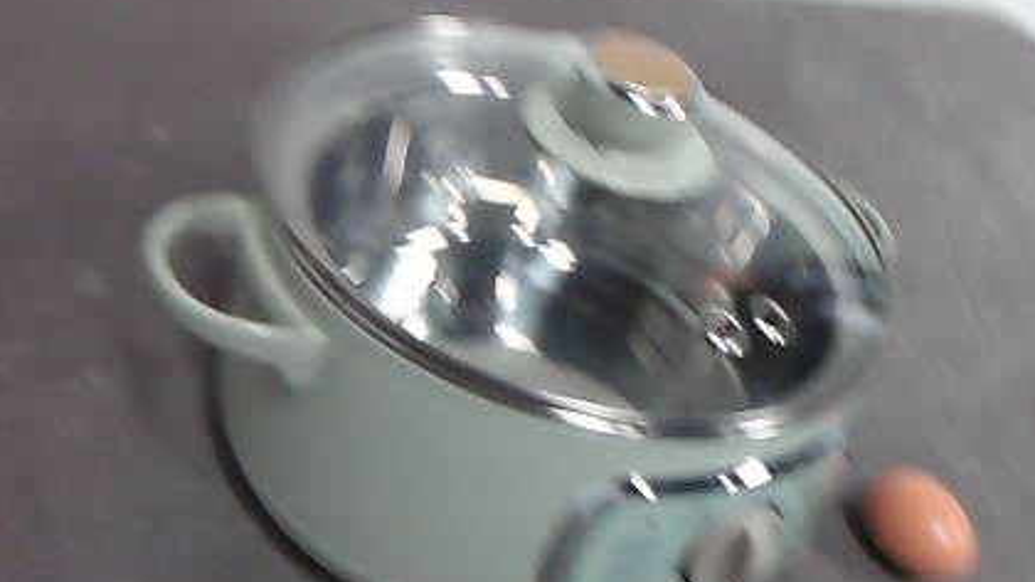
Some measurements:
Operator: Estimate the brown-orange egg's real width, not how big it looks in the image. A rough figure will do.
Robot: 6 centimetres
Operator: How wide is the pot side handle @ column 289, row 344 where the fingers would close on it? A rough figure will do.
Robot: 3 centimetres
Operator: i need the depth for the round knob @ column 733, row 558
A rough figure will do.
Robot: 38 centimetres
Operator: How far is the brown-orange egg from where the picture was taken? A rough figure will do.
Robot: 52 centimetres
